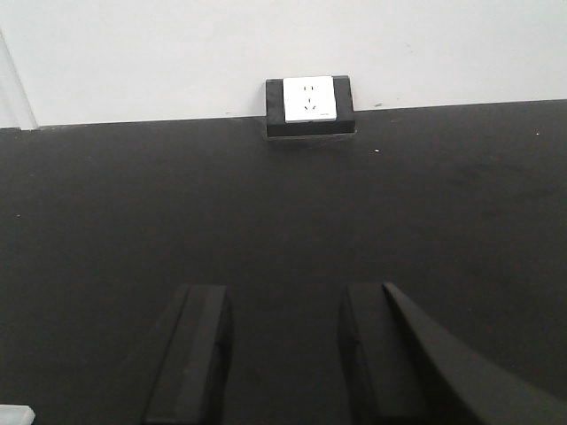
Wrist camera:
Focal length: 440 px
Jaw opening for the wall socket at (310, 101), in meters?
0.086 meters
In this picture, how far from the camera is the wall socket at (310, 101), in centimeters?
74.1 centimeters
